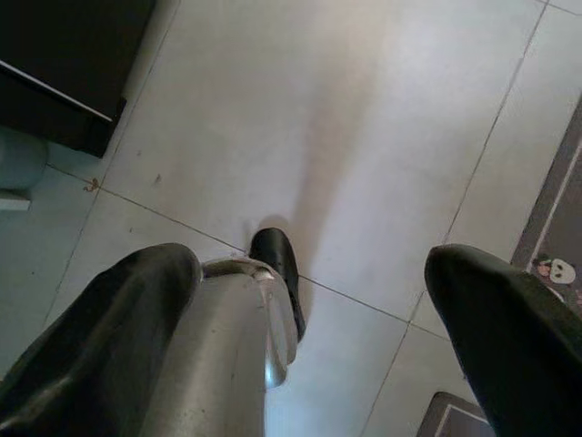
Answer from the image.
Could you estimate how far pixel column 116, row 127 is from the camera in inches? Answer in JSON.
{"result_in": 25.2}
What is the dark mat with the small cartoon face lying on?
It is lying on the pale tiled floor.
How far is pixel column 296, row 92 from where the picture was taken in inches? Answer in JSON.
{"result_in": 24.0}
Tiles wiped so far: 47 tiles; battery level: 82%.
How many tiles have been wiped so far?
So far, 47 tiles have been wiped.
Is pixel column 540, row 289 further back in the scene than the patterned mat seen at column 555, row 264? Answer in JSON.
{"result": false}
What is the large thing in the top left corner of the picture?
It is a black, boxy object with a thin silver line along it.
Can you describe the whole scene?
The camera looks down at a floor of large pale tiles with thin dark lines between them. Two dark gripper fingers reach in from the bottom, with a shiny silvery metal object and a black part near the left one. There is a black boxy object at the top left and dark mats along the right side and bottom.
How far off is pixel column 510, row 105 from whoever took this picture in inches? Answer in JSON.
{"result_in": 23.3}
